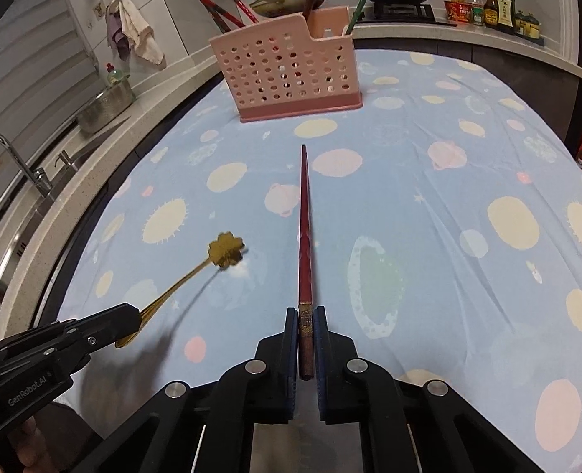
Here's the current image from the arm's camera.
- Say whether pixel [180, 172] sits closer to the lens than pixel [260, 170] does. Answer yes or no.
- No.
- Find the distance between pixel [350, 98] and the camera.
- Approx. 30.3 cm.
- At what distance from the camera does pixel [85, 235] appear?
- Approx. 32.6 cm.
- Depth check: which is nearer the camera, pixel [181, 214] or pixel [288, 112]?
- Pixel [181, 214].
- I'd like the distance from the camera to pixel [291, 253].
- Approx. 18.8 cm.
